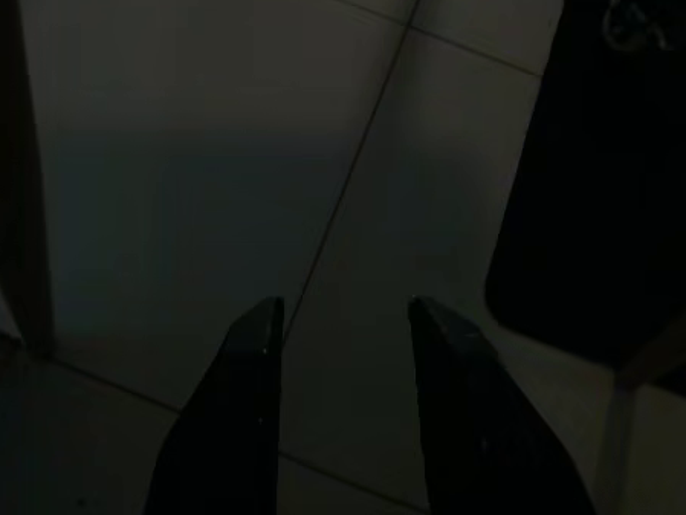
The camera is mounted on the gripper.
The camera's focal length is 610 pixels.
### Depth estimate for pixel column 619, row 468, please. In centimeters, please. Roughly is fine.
around 71cm

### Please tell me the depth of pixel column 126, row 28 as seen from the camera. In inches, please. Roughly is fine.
around 31in

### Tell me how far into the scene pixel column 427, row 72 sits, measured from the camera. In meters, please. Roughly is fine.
around 0.83m

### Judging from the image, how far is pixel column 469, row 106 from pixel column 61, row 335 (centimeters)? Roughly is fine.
around 59cm

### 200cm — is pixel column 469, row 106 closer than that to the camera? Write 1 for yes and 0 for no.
1

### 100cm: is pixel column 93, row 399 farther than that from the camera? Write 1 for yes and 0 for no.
0

